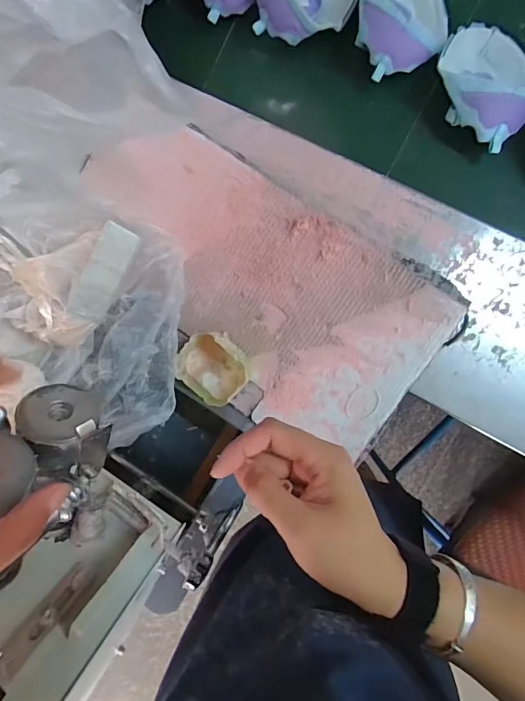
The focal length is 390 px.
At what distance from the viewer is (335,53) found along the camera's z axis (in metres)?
0.54

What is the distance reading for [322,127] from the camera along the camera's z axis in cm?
56.1

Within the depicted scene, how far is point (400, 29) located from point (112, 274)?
1.564ft

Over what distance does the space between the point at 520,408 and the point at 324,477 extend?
1.436 feet

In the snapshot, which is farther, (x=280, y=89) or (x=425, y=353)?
(x=280, y=89)

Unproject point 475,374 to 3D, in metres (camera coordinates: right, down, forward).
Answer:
(0.287, 0.032, 0.518)

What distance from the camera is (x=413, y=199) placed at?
516 millimetres

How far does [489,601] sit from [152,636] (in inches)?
64.71

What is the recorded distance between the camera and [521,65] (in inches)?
19.30

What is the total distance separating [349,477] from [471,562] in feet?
1.79

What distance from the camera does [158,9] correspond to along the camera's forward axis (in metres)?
0.61

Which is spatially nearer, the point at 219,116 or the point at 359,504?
the point at 359,504

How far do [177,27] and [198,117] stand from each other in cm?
18.5

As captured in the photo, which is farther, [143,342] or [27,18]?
[143,342]

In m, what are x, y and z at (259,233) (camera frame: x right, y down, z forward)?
(-0.005, -0.165, 0.546)

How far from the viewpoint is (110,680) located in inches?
58.72

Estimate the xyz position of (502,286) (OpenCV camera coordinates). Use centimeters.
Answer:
(31.6, -8.4, 50.9)

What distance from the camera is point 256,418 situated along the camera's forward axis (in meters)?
0.56

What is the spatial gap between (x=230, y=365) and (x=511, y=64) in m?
0.53

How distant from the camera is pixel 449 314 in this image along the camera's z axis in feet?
1.67

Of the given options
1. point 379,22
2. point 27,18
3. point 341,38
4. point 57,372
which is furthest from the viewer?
point 341,38

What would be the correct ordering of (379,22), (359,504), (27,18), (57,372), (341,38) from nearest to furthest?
(359,504) < (27,18) < (57,372) < (379,22) < (341,38)

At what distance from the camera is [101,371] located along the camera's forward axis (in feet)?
1.46
